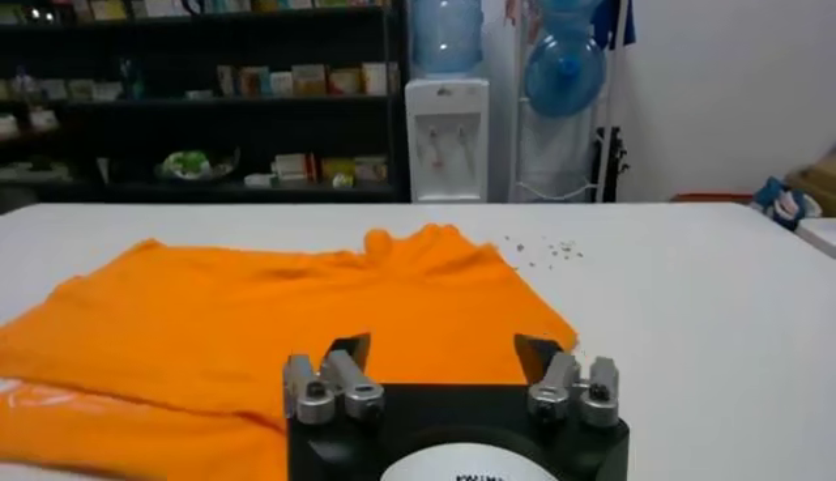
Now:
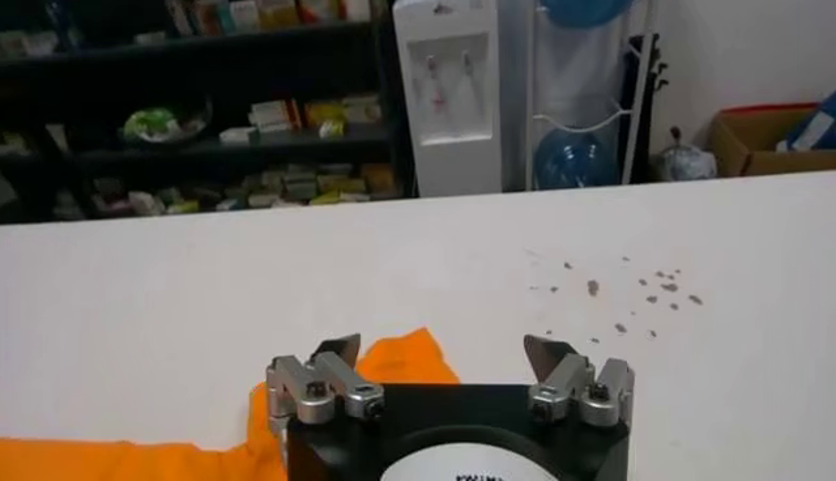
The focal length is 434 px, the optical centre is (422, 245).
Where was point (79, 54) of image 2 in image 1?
[140, 102]
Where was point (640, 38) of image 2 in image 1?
[603, 128]
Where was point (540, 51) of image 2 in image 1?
[524, 133]
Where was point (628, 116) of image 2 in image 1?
[595, 190]
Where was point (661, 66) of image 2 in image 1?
[622, 152]
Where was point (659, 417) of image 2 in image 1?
[540, 297]
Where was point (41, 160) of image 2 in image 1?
[84, 186]
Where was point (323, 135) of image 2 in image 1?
[335, 184]
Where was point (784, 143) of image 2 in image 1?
hidden
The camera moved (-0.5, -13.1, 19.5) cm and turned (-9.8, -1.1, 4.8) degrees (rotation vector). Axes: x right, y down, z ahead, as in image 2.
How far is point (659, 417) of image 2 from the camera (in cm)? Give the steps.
Same point in image 1: (540, 297)
Lens distortion: small
With the camera's turn undone = (540, 297) rotated by (9.8, 1.1, -4.8) degrees = (549, 212)
Disparity in y = 212 − 417 = -205 px
Pixels from centre = 212 − 245 = -33 px
Depth = (focal length × move down − pixels from centre × move ahead) ÷ disparity = (434 × (-13.1) − (-33) × 19.5) ÷ (-205) = (-5685.4 − (-643.5)) ÷ (-205) = -5041.9 ÷ (-205) = 24.6 cm
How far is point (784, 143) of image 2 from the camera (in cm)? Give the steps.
Same point in image 1: hidden, so can't triangulate
Estimated depth ≈ 156.3 cm
